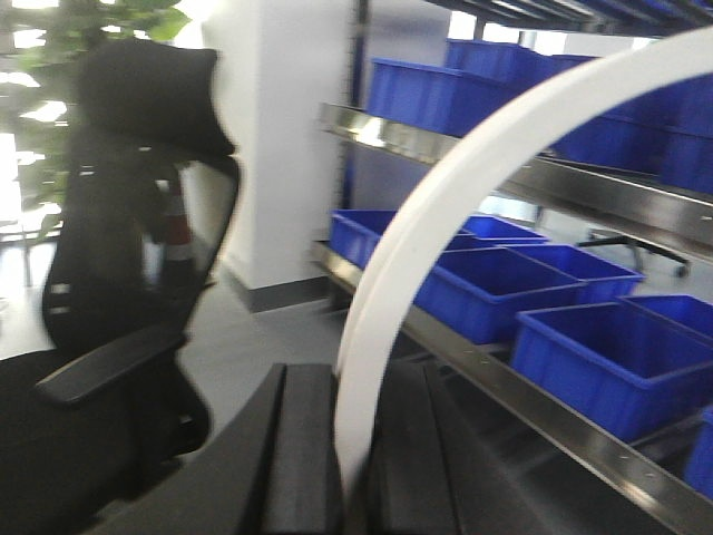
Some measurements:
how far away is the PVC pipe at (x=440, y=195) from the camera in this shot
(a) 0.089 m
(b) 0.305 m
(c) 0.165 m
(a)

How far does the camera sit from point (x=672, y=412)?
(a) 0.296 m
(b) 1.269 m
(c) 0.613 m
(b)

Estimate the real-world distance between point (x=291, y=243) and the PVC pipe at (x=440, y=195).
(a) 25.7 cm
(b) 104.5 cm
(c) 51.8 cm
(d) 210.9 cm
(d)

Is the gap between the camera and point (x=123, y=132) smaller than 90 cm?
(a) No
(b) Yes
(a)

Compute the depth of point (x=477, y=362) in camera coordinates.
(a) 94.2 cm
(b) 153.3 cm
(b)

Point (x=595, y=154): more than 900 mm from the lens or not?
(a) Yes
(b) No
(a)

